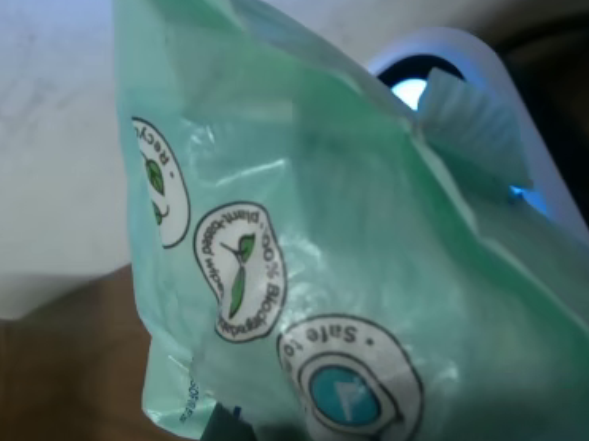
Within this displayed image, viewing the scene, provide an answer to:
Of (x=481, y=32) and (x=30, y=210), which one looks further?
(x=30, y=210)

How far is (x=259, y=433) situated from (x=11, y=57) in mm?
197

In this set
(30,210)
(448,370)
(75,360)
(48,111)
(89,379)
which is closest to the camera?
(448,370)

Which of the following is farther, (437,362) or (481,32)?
(481,32)

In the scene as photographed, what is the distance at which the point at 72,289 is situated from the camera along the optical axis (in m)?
0.577

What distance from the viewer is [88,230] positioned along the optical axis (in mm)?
394

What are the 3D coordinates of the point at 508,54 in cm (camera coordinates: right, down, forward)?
(8.2, -6.4, 19.7)

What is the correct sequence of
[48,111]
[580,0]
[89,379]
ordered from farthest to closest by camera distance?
[89,379] → [48,111] → [580,0]

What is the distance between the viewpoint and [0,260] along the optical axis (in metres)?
0.471

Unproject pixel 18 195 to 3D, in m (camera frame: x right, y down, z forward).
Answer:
(-0.181, -0.016, 0.333)

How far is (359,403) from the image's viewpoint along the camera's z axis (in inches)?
2.41

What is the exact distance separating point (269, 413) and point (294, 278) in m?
0.019

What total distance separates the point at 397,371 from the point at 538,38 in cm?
17.5

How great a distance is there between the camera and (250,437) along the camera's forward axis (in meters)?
0.065

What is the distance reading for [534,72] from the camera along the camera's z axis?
19.8 centimetres

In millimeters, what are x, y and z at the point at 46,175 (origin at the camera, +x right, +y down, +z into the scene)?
(-147, -27, 303)

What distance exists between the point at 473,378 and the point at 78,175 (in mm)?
289

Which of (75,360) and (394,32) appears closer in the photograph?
(394,32)

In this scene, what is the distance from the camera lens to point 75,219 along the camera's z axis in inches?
14.53

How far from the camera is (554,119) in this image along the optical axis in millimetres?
188

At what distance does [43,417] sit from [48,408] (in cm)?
1.7

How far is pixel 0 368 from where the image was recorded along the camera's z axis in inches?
29.51

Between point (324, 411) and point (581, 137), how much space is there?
0.160 m
